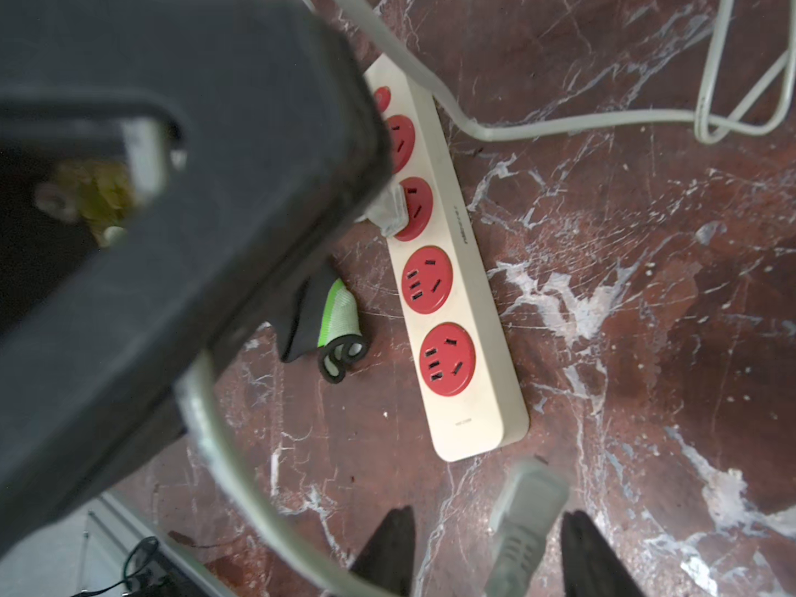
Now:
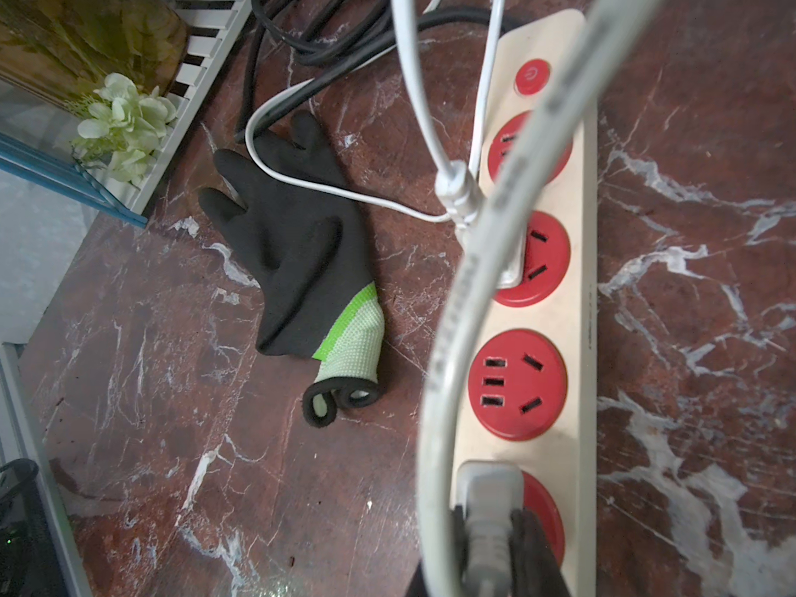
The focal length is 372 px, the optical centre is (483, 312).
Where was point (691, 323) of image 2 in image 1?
[519, 201]
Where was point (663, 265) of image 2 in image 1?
[496, 176]
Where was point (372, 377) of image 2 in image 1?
[356, 332]
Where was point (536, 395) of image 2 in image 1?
[437, 278]
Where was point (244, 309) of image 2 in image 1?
[264, 346]
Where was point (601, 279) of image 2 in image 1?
[467, 203]
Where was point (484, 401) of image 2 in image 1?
[413, 298]
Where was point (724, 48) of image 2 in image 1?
[490, 29]
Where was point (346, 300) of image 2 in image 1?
[325, 295]
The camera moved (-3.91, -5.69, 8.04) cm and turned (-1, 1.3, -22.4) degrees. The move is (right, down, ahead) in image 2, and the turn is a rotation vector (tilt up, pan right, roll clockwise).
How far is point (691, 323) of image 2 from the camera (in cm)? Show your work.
Match in image 1: (519, 201)
Lens distortion: small
Corrected for the turn = (519, 201) rotated by (1, -1.3, 22.4) degrees = (552, 215)
Parallax in x = 552 - 691 = -139 px
Pixels from centre = 552 - 483 = 69 px
Depth = (focal length · move right - pixels from centre · move ahead) / parallax = (372 · (-3.91) - 69 · 8.04) / (-139) = (-1454.52 - 554.76) / (-139) = -2009.28 / (-139) = 14.5 cm
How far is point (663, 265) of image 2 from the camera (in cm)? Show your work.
Match in image 1: (496, 176)
Lens distortion: small, but non-square pixels can throw off triangulation
Depth ≈ 14.9 cm
